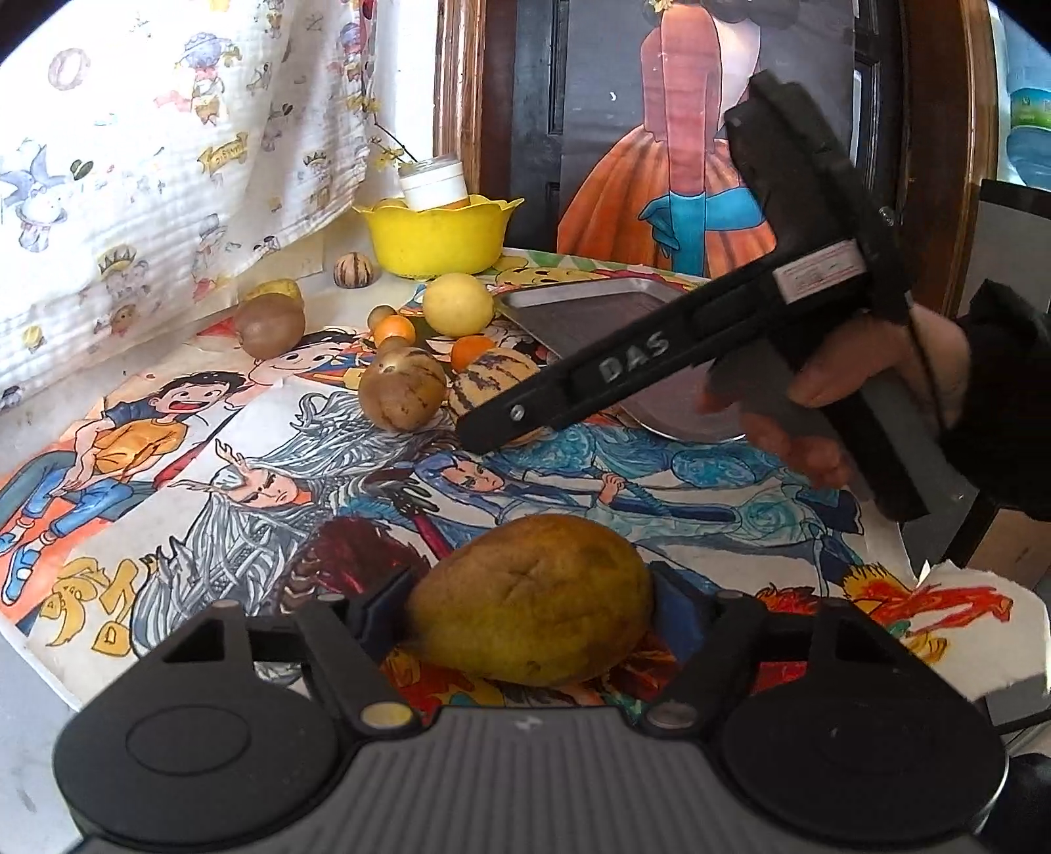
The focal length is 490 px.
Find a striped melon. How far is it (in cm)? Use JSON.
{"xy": [498, 368], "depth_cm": 24.1}
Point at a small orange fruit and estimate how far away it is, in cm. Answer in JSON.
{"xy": [395, 324], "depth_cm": 35.6}
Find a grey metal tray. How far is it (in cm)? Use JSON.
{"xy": [567, 318], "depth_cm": 44.7}
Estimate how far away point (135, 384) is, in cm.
29.6
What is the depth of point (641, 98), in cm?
73.1
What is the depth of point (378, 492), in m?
0.215
